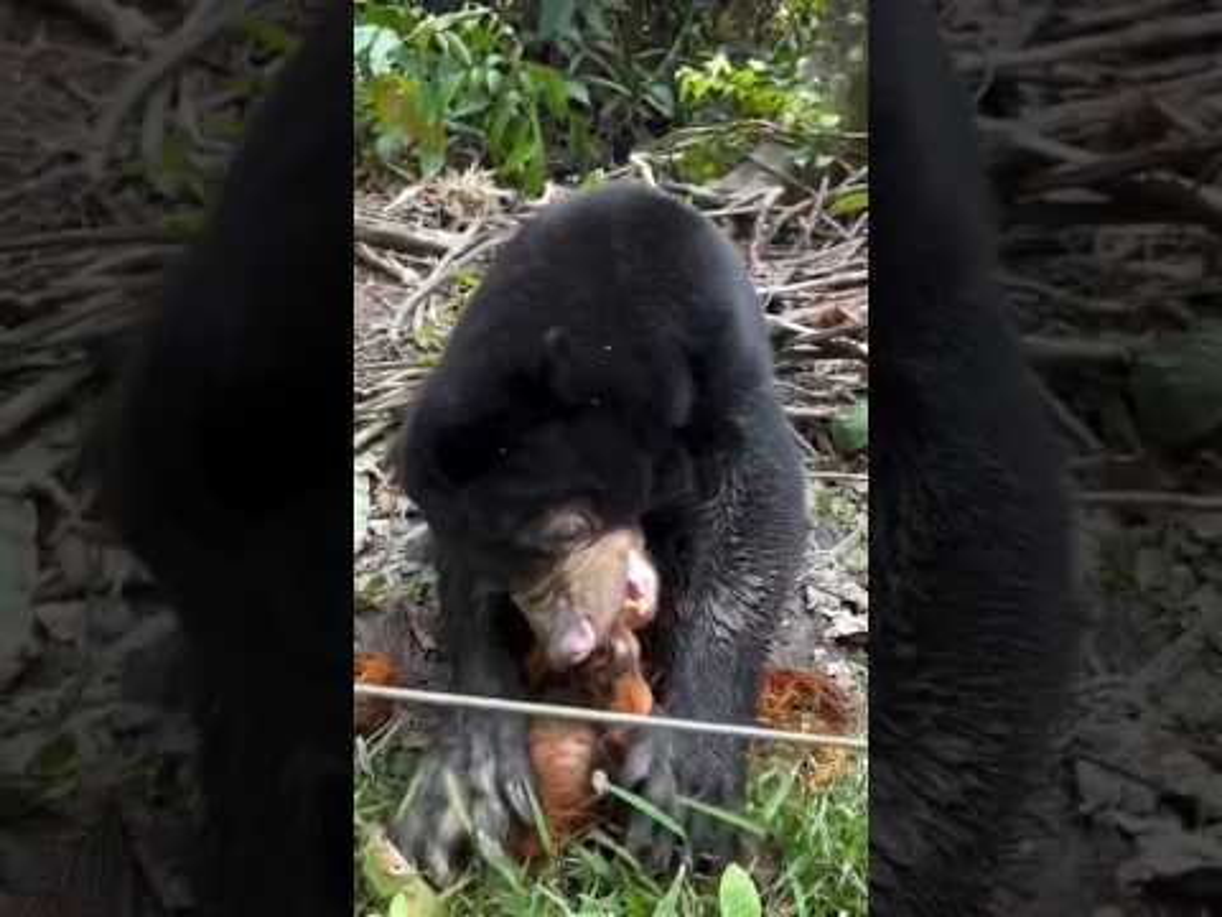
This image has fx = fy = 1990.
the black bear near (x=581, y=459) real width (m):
0.436
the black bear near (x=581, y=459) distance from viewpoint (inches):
84.8
